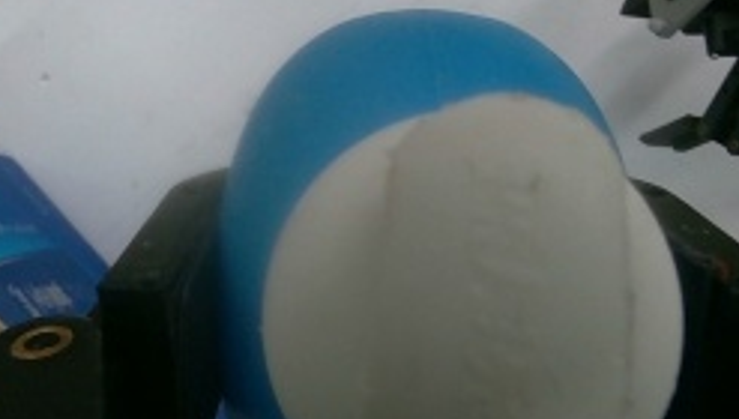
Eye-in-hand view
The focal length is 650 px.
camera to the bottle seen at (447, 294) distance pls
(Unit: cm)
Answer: Roughly 6.0 centimeters from the viewpoint.
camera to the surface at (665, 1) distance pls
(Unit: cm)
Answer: It's roughly 29.3 centimeters from the lens.
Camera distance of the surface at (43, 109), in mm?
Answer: I'd estimate 451 millimeters.
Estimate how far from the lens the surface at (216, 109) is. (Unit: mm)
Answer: It's about 449 millimeters away.
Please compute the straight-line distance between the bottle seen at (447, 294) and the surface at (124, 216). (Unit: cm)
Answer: Roughly 42.8 centimeters.
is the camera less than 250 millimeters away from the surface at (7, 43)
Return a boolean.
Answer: False
